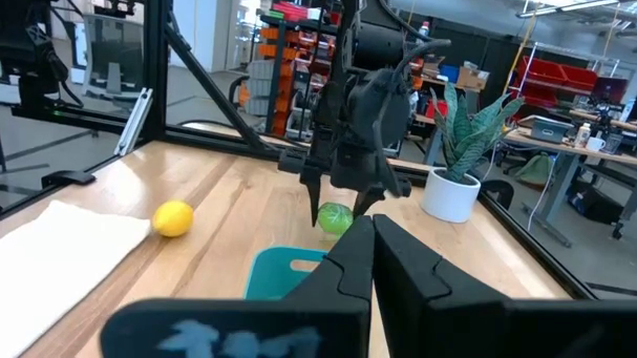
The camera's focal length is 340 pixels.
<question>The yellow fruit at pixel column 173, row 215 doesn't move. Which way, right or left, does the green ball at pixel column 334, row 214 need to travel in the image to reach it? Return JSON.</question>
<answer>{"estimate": "left"}</answer>
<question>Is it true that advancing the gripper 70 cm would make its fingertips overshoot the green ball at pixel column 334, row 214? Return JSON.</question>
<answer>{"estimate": true}</answer>
